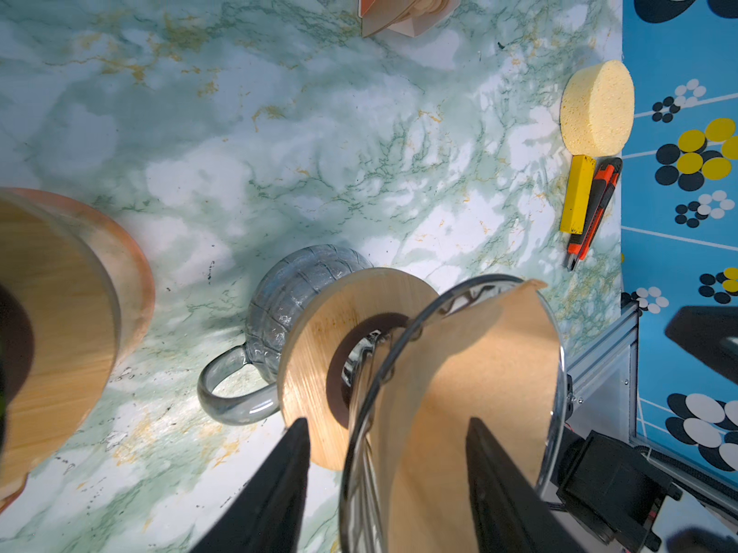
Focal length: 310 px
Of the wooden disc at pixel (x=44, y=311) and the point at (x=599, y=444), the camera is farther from the point at (x=599, y=444).
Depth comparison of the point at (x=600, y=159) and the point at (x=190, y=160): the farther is the point at (x=600, y=159).
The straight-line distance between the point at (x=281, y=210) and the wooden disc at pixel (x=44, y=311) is 0.140 m.
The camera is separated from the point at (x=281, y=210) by 0.229 m.
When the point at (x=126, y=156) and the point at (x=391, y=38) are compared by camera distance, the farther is the point at (x=391, y=38).
